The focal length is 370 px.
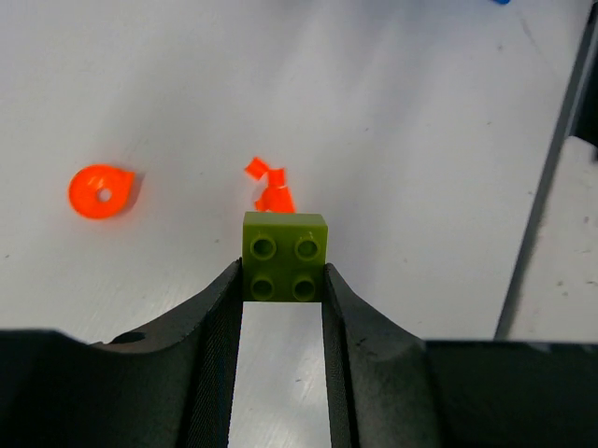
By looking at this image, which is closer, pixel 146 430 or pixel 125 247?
pixel 146 430

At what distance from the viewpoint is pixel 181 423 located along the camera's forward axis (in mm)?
70

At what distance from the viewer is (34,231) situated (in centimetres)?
30.8

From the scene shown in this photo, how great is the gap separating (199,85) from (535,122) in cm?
36.2

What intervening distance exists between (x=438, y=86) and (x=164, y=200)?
30.5 cm

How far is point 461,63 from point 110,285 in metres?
0.418

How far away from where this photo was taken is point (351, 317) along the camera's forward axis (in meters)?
0.090

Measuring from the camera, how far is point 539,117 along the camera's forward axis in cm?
40.2

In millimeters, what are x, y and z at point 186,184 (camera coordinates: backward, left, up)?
(-333, 101, 38)

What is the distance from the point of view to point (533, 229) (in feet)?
1.236

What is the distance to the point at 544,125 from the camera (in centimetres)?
40.1

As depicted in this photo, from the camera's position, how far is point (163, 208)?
1.072 ft

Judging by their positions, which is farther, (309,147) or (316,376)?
(309,147)

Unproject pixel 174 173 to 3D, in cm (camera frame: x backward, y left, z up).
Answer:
(-33.3, 11.3, 4.9)

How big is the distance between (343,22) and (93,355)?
0.419 metres

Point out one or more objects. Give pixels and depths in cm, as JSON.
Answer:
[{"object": "lime-green studded brick", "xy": [285, 255], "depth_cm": 13.8}]

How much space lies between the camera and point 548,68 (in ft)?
1.360

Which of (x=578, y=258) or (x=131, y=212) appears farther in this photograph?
(x=578, y=258)
